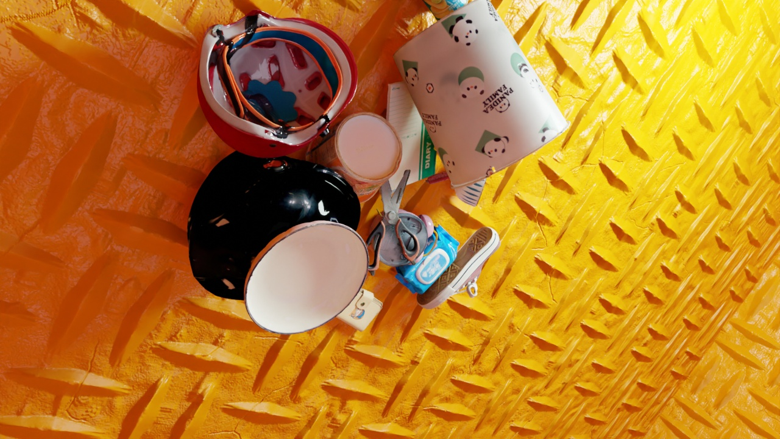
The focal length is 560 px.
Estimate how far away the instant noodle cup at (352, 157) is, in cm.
95.3
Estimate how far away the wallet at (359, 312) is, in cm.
121.0
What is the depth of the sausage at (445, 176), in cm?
111.5
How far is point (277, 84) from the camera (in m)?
0.768
